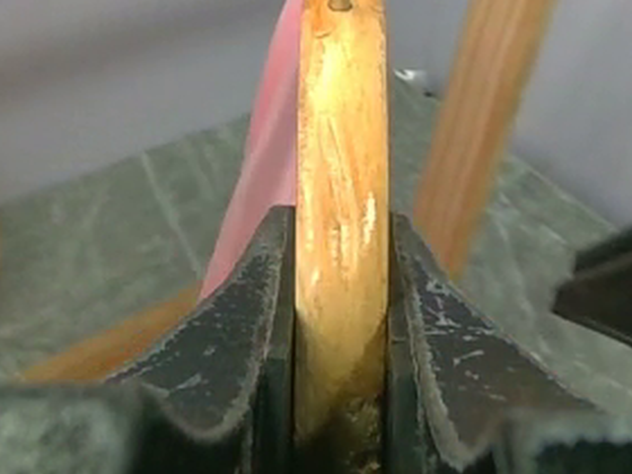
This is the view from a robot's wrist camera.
[request] Could you check which is nearer to the camera, the surface at (382,287) or the surface at (468,95)? Reply in plain English.
[reply] the surface at (382,287)
[request] Could you check which is nearer to the camera, the surface at (608,461) or the surface at (558,118)? Reply in plain English.
[reply] the surface at (608,461)
[request] Could you check which is nearer to the camera, the surface at (37,107) or the surface at (597,233)? Reply in plain English.
[reply] the surface at (37,107)
[request] Could you work out the distance between the surface at (608,461) and the surface at (597,233)? No need to be exact. Reply in plain English.
[reply] Close to 85 centimetres.
[request] What's the camera's distance to the surface at (19,262)? No need to be exact. Reply in plain English.
[reply] About 73 centimetres from the camera.
[request] Compute the norm of the vector from the surface at (19,262) to the surface at (468,95). No need to be exact. Reply in plain English.
[reply] Close to 40 centimetres.
[request] How far is the surface at (558,118) away from the surface at (382,287)? No need to be exact. Reply in plain English.
[reply] It's about 86 centimetres.
